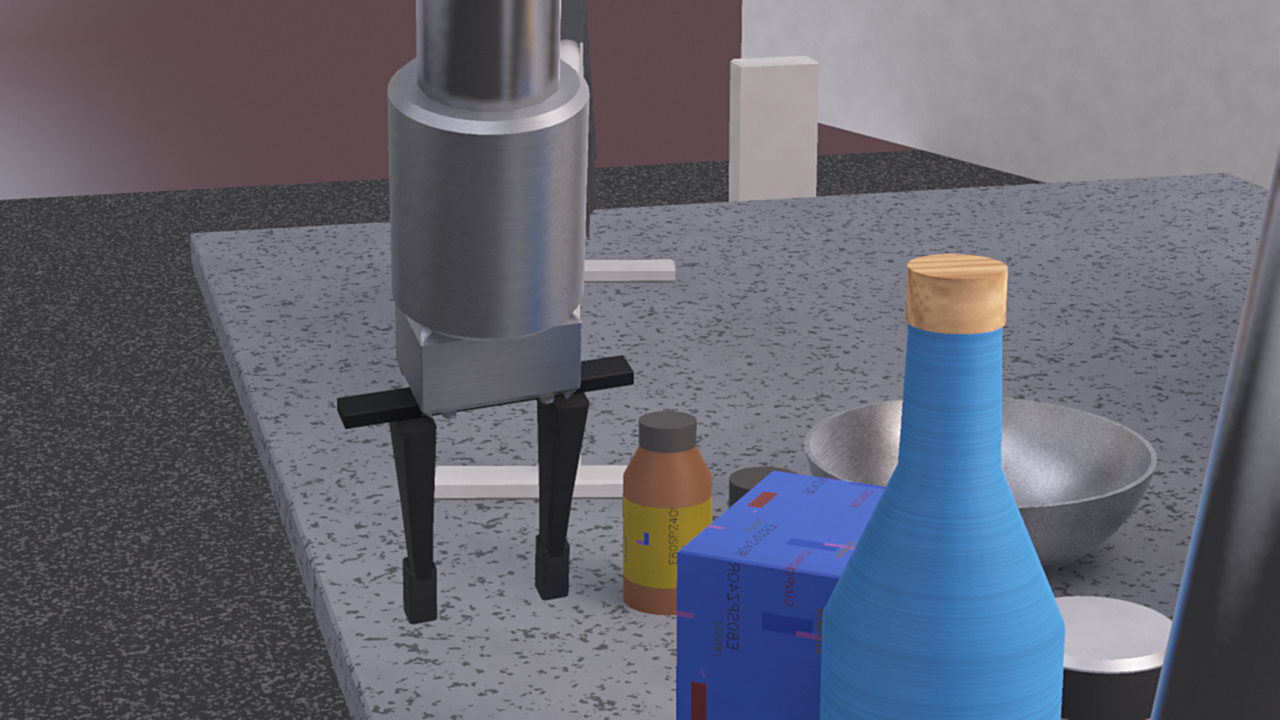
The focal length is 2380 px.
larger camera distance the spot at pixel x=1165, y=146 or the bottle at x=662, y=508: spot at pixel x=1165, y=146
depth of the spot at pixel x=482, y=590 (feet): 4
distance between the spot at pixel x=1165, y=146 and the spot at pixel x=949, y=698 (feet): 15
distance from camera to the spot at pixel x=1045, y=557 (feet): 4
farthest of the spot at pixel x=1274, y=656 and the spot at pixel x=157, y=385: spot at pixel x=157, y=385
